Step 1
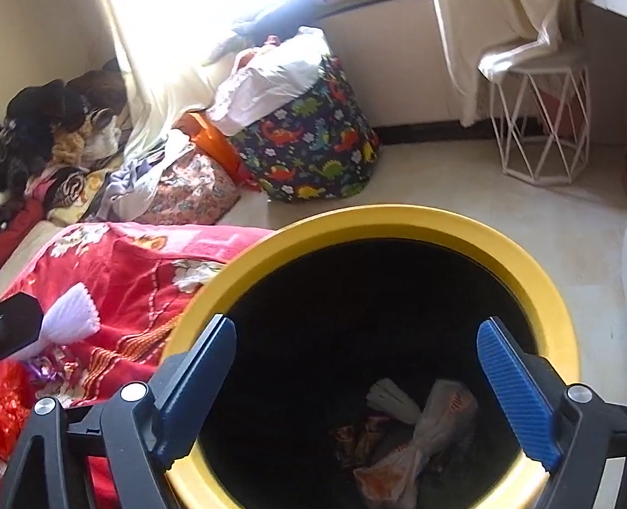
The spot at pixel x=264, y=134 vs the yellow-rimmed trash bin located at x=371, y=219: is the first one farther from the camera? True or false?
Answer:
True.
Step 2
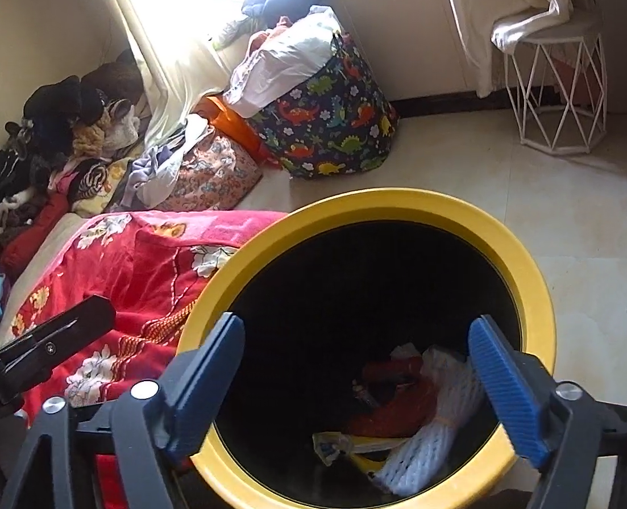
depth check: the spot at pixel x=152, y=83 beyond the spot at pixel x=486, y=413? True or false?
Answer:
True.
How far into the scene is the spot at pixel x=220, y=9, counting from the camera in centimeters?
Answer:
160.4 cm.
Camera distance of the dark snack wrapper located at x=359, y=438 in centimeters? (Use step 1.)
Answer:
37.3 cm.
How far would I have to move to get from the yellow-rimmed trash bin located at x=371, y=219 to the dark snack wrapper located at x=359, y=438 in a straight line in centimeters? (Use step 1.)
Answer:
26.5 cm.
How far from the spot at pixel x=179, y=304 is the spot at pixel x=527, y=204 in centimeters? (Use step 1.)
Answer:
100.7 cm.
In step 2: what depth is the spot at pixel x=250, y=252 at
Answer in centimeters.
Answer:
31.2 cm.
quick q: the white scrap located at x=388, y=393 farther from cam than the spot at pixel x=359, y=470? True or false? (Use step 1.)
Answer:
True.
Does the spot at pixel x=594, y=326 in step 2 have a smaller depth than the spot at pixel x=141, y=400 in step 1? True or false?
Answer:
False.
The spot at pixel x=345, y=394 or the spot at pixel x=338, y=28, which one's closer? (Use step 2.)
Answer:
The spot at pixel x=345, y=394.
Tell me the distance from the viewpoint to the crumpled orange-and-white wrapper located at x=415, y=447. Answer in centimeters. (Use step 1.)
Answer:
32.1 cm.
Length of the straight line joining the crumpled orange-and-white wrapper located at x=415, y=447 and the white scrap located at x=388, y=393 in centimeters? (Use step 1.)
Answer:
8.1 cm.
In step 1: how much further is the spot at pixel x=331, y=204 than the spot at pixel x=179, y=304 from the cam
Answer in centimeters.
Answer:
97.4 cm.
